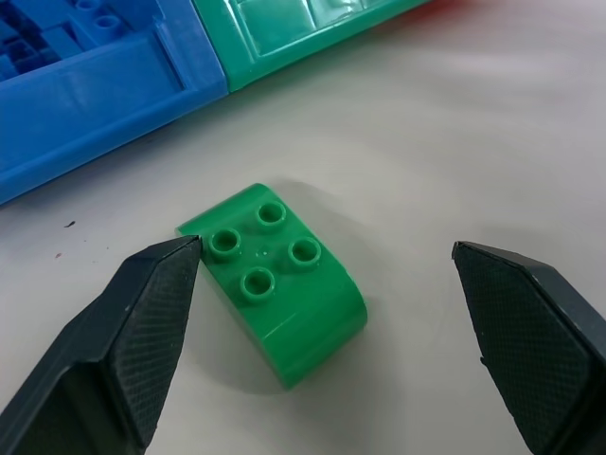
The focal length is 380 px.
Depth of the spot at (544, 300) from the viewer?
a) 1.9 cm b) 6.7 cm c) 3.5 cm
b

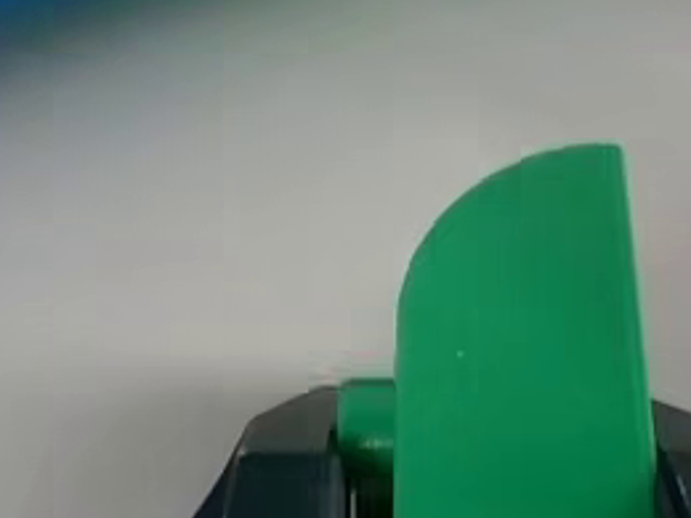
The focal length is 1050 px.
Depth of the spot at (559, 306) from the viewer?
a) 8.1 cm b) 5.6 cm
a

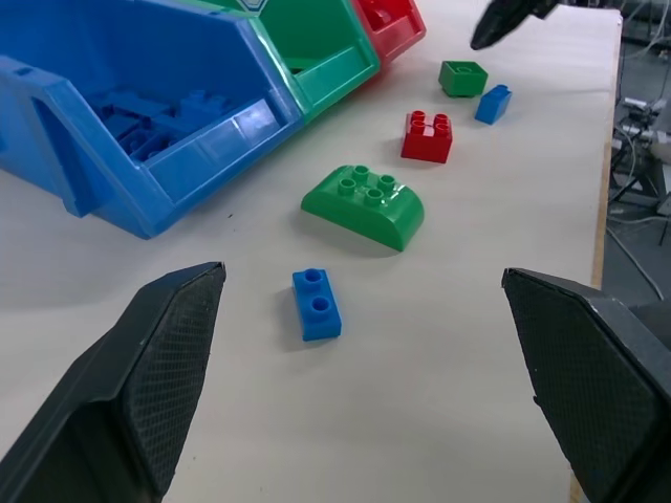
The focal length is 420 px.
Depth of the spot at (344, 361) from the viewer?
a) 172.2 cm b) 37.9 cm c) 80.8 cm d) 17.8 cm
d

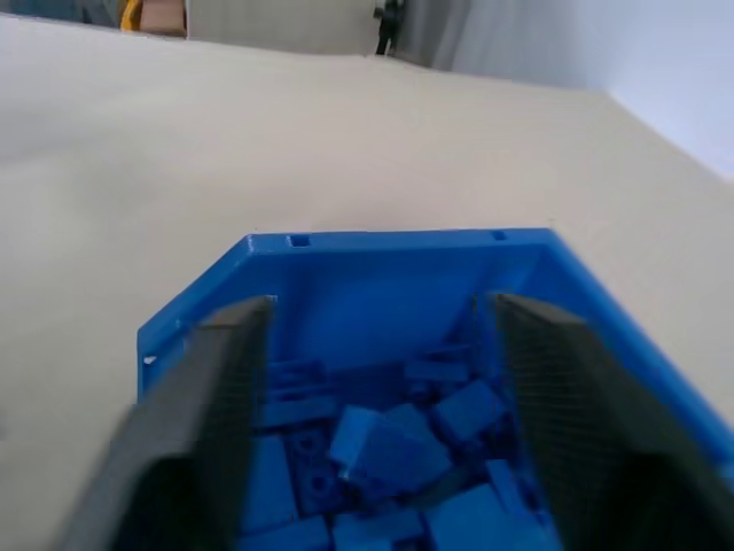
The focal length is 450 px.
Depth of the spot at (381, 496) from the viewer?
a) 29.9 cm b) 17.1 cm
b

